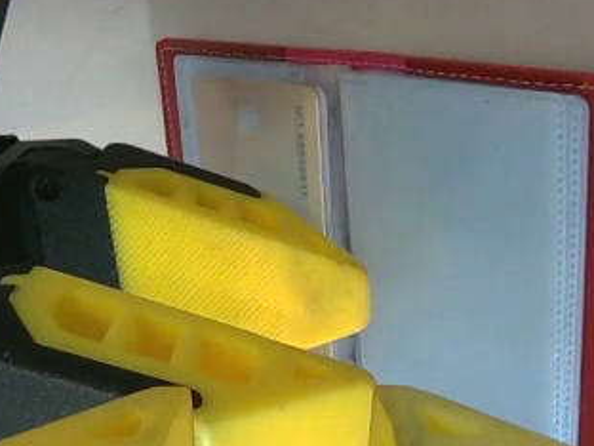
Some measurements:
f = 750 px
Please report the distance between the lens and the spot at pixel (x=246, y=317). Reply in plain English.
Somewhere near 17.1 cm.
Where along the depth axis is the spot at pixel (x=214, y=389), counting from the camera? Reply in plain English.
Close to 11.4 cm.
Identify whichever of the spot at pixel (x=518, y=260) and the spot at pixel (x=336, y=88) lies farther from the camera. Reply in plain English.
The spot at pixel (x=336, y=88), by depth.
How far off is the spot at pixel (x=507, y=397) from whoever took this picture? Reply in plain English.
It's 16.5 cm away.
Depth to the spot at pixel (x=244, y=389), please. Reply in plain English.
Around 11.6 cm.
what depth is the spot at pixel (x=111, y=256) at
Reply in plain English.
Looks like 17.0 cm.
